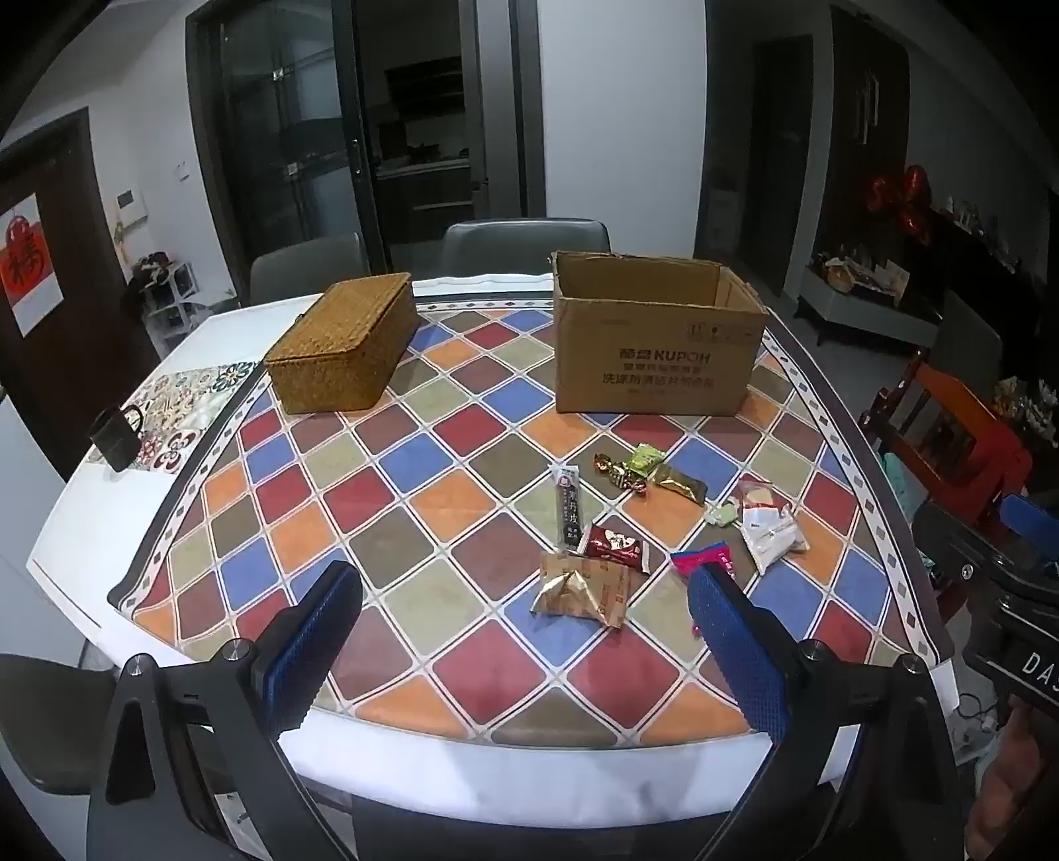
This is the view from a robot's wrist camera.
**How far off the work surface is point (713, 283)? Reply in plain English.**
Its height is 4.8 inches.

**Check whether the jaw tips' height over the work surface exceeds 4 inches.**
Yes.

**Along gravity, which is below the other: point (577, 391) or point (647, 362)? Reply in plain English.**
It's point (577, 391).

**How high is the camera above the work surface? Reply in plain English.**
The camera is at 12.3 inches.

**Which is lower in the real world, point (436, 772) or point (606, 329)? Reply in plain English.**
It's point (436, 772).

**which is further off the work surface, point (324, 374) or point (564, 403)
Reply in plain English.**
It's point (324, 374).

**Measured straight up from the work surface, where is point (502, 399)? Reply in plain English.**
It's 0.0 inches up.

